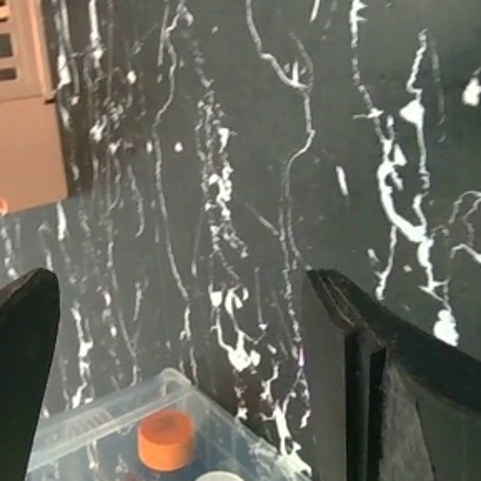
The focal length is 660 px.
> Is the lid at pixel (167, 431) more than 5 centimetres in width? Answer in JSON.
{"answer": false}
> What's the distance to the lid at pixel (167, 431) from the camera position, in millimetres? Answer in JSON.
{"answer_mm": 329}
